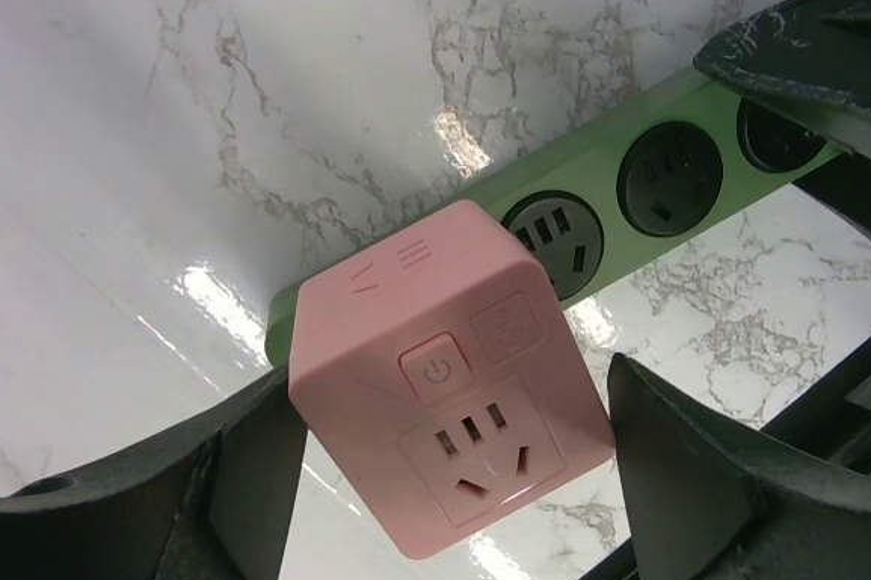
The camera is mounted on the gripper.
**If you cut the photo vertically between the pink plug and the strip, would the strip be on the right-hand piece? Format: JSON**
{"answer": "yes"}

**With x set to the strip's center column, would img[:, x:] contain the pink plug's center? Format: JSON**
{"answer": "no"}

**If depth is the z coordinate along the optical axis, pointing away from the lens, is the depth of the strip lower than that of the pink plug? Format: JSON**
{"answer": "no"}

